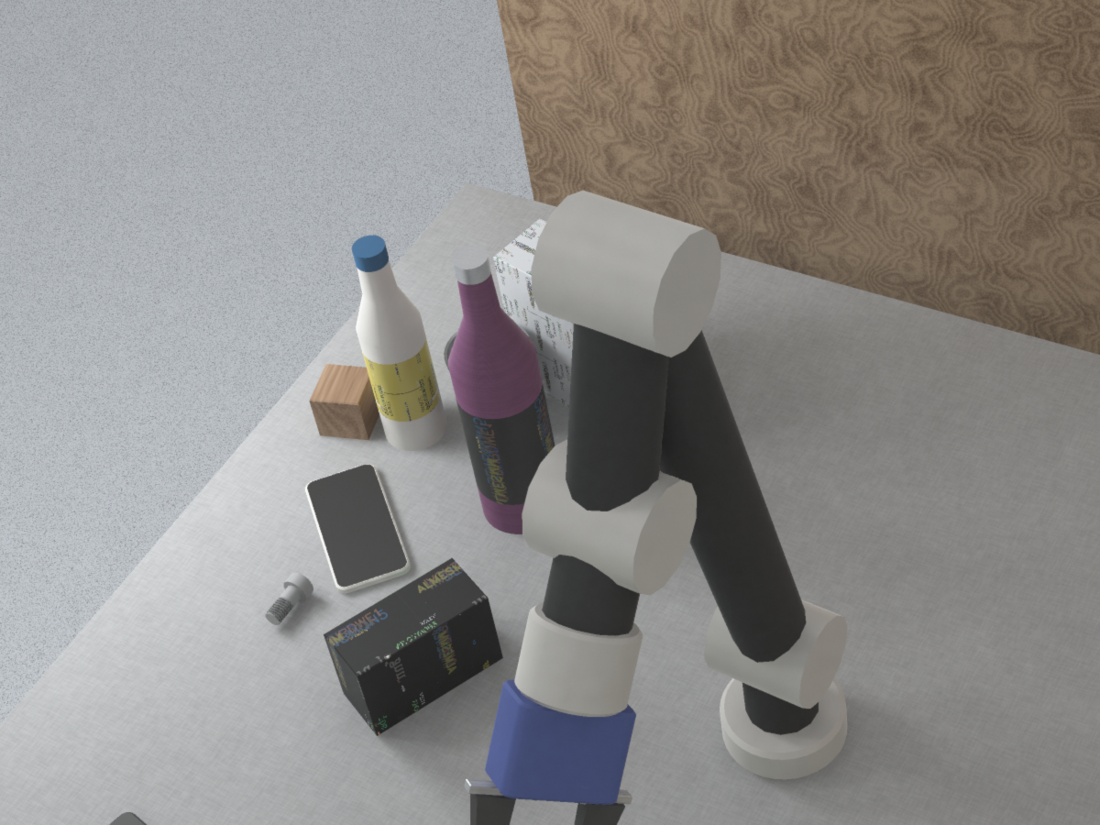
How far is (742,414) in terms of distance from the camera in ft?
6.529

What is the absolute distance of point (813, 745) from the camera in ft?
5.513

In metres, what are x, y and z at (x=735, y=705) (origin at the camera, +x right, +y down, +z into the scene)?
(0.149, 0.235, 1.717)

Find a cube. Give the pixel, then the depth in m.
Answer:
(345, 402), 2.003 m

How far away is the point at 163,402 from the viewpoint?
306.3 cm

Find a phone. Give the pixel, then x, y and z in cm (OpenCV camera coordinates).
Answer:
(357, 528), at (-17.6, 10.6, 194.6)

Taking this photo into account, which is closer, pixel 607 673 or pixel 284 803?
pixel 607 673

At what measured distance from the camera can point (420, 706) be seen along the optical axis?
1799 millimetres

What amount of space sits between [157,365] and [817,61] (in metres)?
1.358

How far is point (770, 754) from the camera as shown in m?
1.682

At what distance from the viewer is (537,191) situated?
2439 millimetres

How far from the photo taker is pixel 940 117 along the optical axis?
205.4 cm

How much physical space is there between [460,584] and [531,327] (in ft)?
0.997

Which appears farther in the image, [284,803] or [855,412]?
[855,412]

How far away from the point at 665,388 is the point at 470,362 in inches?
20.42

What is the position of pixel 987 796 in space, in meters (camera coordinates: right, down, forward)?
(0.341, 0.299, 1.667)

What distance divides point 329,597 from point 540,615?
22.60 inches

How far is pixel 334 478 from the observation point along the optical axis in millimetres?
1994

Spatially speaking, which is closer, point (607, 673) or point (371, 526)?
point (607, 673)
